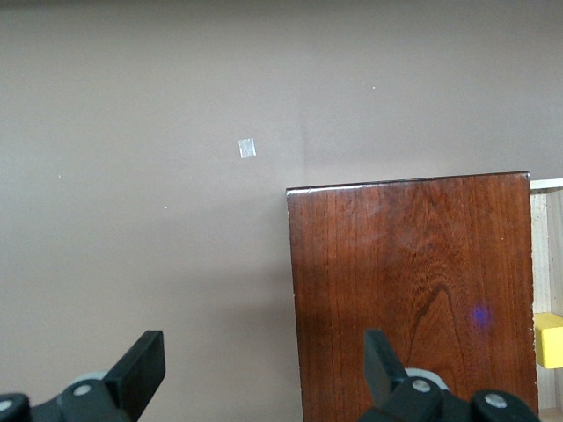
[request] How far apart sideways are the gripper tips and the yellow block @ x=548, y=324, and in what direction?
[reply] Right by 33.5 cm
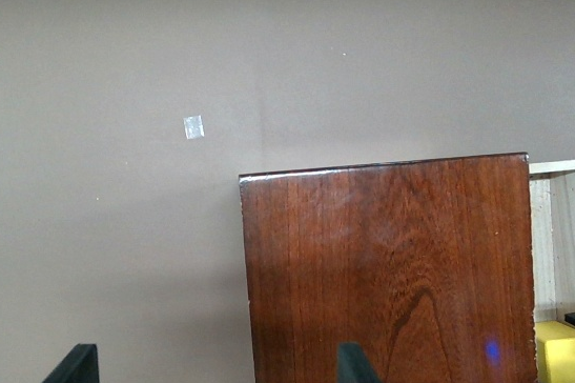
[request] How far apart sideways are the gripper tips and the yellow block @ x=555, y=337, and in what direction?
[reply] Right by 32.9 cm
